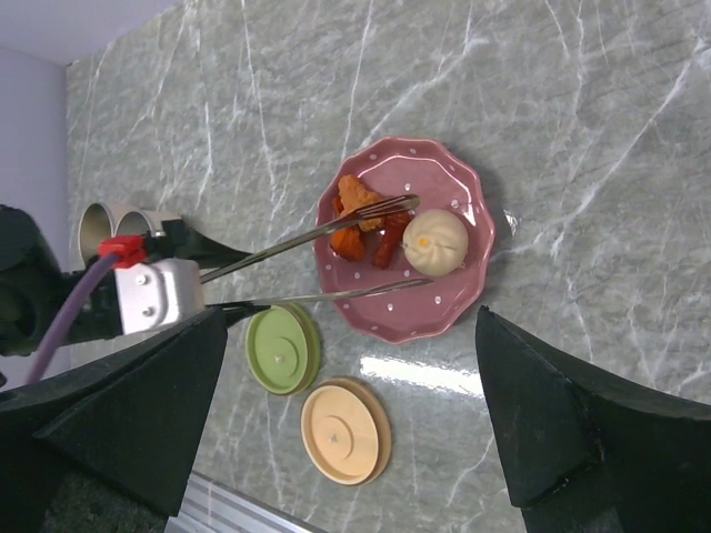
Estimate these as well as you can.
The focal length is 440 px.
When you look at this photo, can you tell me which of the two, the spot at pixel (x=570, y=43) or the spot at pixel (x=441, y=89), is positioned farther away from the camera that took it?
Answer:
The spot at pixel (x=441, y=89) sits farther back.
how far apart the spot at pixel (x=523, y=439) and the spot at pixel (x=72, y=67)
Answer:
Around 106.6 cm, point to point.
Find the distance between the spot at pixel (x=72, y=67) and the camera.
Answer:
85.8 cm, roughly.
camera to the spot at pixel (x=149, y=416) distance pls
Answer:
9.7 cm or so.
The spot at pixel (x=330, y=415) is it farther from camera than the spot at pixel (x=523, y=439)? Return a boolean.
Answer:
True
